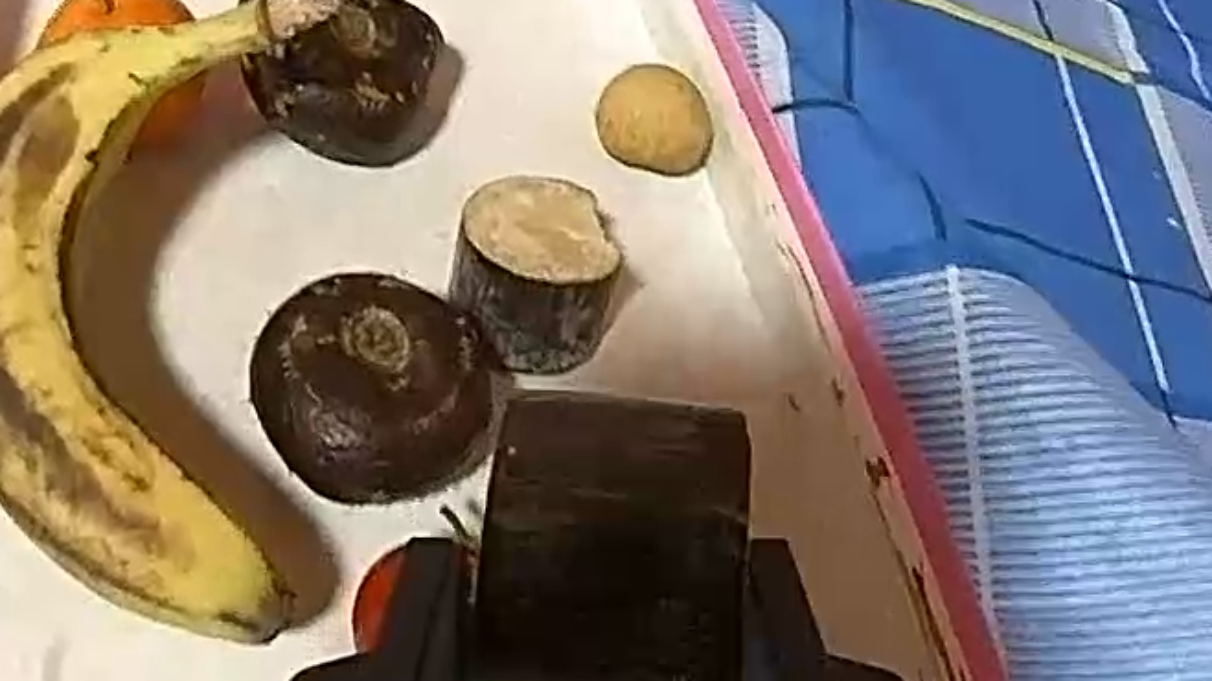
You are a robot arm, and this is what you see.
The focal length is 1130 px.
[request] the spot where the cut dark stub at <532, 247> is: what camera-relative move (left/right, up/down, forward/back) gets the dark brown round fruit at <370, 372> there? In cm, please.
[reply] Right 2.7 cm / up 2.2 cm / forward 2.7 cm
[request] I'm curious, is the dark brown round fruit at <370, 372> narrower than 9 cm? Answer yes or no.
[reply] Yes
